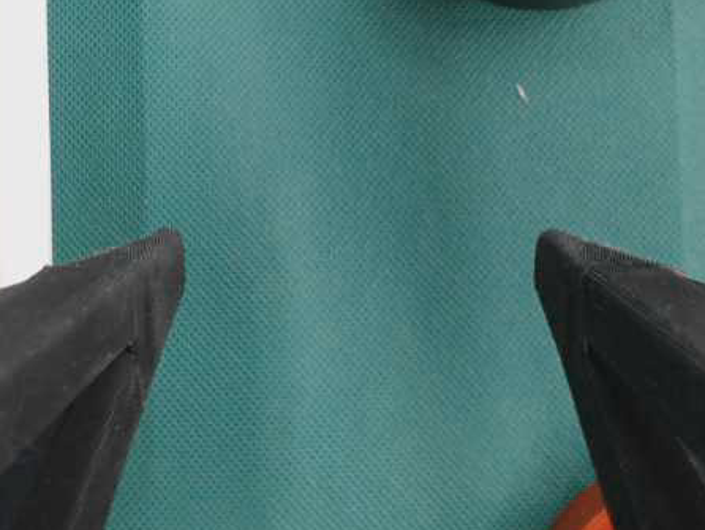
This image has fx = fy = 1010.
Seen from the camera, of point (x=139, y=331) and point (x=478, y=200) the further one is point (x=478, y=200).
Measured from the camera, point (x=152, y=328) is 15.2 cm away.
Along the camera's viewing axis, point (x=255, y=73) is 23.1 cm out.
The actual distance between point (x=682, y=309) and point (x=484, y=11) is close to 13.3 cm.
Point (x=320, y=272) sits 23.0 cm from the camera.
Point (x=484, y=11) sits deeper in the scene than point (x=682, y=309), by 11.6 cm.
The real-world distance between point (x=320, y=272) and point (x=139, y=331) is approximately 8.8 cm.
